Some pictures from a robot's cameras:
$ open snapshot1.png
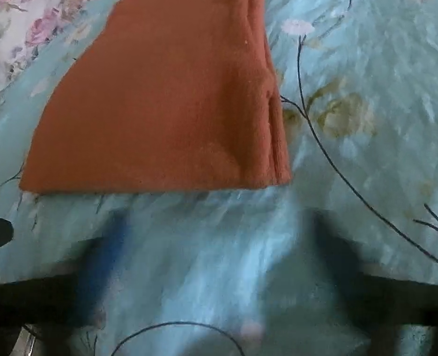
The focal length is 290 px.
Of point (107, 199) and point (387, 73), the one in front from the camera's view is point (387, 73).
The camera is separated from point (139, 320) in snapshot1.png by 150 mm.
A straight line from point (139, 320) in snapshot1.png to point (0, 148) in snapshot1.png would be 363 mm long.
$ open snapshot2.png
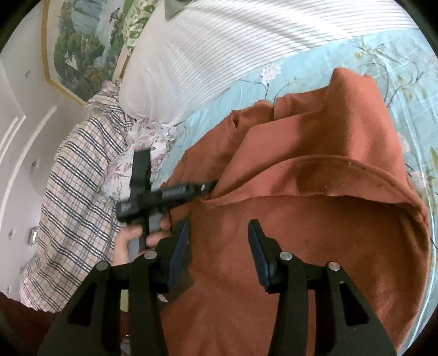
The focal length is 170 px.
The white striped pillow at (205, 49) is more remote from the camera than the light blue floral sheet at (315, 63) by 105 mm.
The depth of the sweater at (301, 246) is 156 mm.
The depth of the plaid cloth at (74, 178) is 513 mm.
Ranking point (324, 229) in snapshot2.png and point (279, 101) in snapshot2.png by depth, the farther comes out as point (279, 101) in snapshot2.png.
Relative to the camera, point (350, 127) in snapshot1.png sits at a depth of 162 mm.
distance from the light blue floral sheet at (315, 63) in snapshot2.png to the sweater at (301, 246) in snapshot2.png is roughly 337 mm
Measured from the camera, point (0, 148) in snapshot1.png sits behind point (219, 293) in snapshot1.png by 201 mm.
